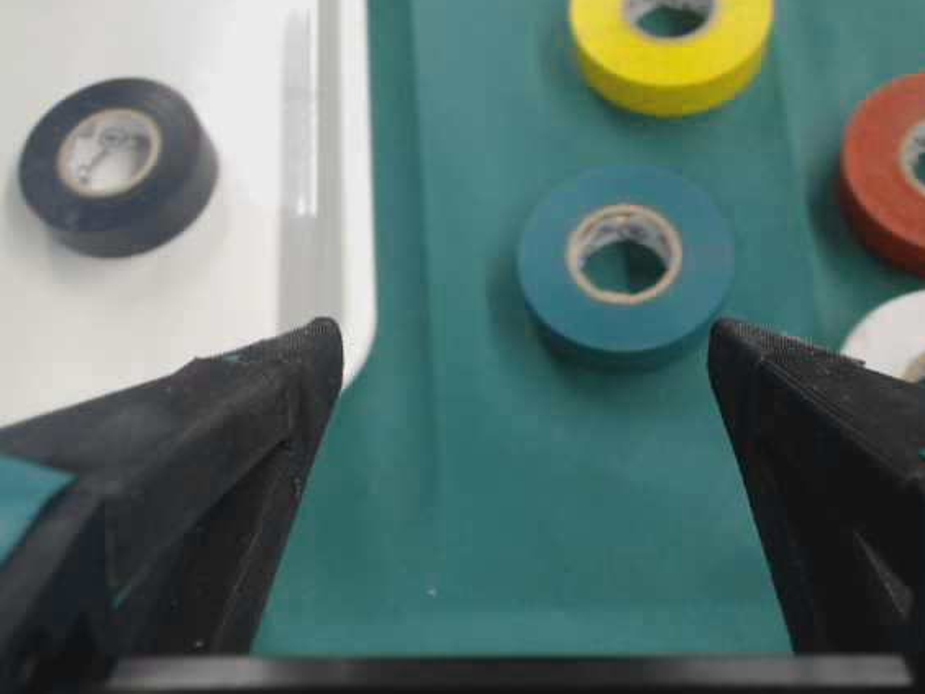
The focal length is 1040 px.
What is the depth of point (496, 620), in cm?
31.2
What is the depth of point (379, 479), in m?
0.34
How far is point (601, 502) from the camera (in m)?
0.33
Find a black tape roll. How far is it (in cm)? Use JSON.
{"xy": [118, 163], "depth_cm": 39.4}
